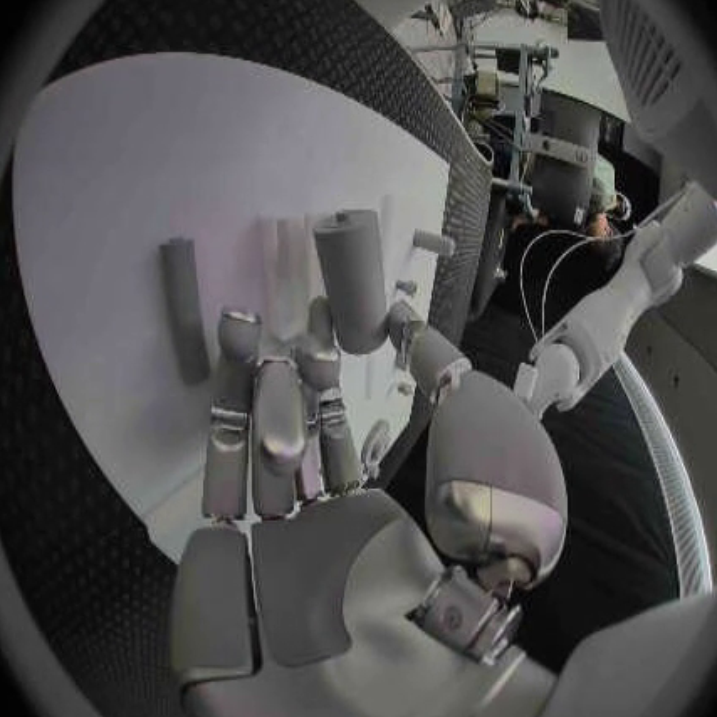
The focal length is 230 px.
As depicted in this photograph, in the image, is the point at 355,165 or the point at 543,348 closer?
the point at 355,165

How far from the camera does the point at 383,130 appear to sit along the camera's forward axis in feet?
0.484

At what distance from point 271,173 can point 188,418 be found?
4.42 inches

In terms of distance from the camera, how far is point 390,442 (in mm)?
394

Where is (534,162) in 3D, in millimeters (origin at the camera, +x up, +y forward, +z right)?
(804, 766, 884)

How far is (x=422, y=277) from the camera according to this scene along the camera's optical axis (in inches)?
11.28

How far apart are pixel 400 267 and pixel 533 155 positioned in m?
1.230

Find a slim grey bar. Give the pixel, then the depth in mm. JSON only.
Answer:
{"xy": [183, 308], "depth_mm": 85}

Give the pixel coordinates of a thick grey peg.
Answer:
(353, 274)

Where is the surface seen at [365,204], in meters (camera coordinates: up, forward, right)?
(0.095, 0.159, 0.005)

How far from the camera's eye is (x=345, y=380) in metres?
0.210

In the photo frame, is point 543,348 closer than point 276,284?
No

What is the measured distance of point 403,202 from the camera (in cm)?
20.0

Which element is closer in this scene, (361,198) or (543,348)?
(361,198)

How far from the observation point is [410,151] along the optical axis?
18.5 centimetres

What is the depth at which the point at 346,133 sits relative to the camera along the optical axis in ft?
0.405

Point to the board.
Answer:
[121, 180]

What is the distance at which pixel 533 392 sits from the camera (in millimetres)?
301

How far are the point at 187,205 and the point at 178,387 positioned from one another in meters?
0.069

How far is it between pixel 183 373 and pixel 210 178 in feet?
0.246
